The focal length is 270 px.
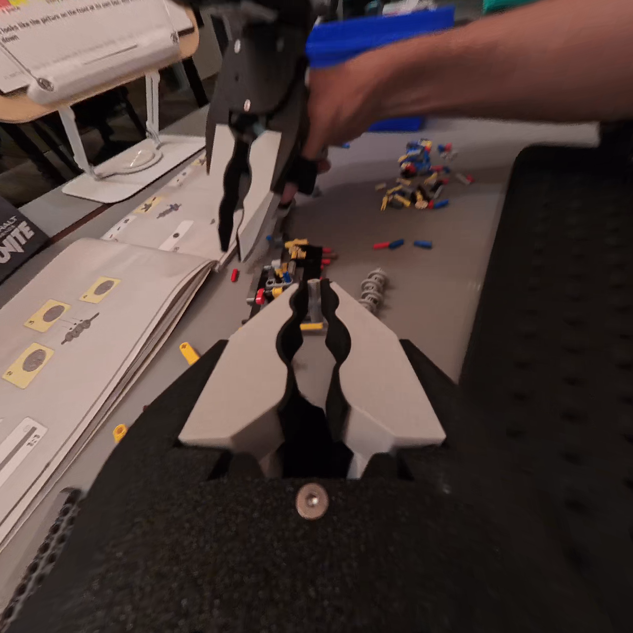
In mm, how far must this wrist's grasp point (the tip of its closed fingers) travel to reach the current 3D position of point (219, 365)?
80

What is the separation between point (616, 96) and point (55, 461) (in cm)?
50.1

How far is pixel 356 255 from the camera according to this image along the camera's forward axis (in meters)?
0.264

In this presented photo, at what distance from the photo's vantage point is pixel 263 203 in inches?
8.39

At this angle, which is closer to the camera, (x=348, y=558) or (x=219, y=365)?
(x=348, y=558)

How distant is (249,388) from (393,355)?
0.048m

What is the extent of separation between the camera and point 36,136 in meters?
2.117

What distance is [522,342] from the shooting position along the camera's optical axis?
0.167 metres

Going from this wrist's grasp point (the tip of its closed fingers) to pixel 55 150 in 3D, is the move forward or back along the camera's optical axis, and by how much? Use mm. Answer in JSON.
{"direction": "forward", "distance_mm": 1019}

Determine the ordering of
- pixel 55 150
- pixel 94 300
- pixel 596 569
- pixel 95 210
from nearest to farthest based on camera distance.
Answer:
pixel 596 569 < pixel 94 300 < pixel 95 210 < pixel 55 150

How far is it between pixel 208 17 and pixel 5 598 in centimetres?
555.7

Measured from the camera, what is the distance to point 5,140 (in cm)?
206.9

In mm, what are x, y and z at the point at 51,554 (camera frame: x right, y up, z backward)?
(-142, -128, -142)

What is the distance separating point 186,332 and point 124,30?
421 mm

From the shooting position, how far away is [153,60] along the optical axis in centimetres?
36.5

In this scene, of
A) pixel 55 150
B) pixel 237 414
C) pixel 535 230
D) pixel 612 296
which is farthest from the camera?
pixel 55 150

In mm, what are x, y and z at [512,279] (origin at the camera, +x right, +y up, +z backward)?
(145, 27, -197)

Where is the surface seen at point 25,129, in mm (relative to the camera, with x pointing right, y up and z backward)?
(-2159, 1393, -1973)

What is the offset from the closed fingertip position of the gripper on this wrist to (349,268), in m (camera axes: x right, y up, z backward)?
(0.032, 0.032, -0.101)

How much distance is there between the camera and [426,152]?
0.357 m

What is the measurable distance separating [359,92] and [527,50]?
0.435 feet

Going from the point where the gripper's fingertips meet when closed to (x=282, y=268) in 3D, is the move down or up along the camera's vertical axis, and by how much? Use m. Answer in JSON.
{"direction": "up", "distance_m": 0.031}

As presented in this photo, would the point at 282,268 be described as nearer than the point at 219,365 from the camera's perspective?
No

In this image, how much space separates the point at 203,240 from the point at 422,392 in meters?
0.298

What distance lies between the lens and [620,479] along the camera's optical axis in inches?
4.75

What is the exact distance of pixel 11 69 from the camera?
0.911 ft

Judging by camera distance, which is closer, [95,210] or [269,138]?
[269,138]
